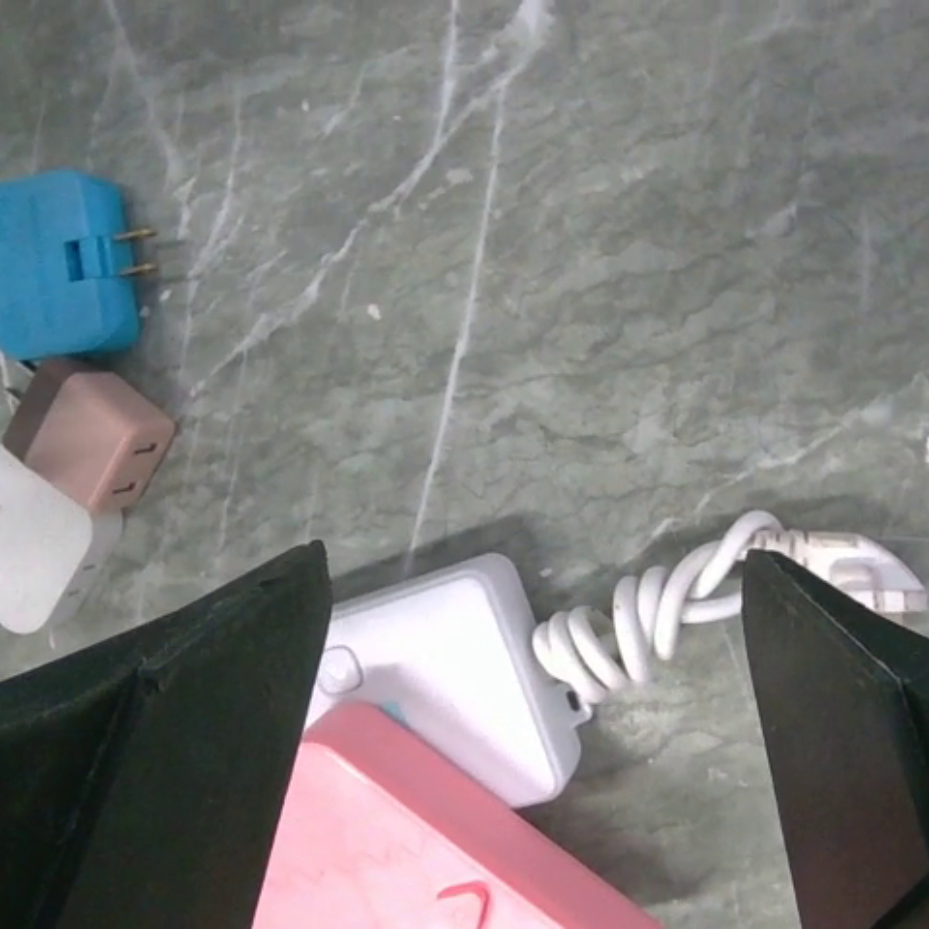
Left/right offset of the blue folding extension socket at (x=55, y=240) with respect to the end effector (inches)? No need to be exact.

Probably 7 in left.

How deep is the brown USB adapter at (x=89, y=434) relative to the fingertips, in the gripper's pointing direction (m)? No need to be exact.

Approximately 0.11 m.

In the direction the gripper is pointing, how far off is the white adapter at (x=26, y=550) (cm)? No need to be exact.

9 cm from the fingertips.

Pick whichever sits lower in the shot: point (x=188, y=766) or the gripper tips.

Point (x=188, y=766) is lower in the shot.

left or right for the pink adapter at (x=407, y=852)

Left for the pink adapter at (x=407, y=852).

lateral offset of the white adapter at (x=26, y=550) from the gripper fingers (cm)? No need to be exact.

20 cm left or so.

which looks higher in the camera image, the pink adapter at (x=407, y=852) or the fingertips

The fingertips are higher in the camera image.

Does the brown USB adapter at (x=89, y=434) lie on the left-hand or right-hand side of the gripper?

The brown USB adapter at (x=89, y=434)? left.

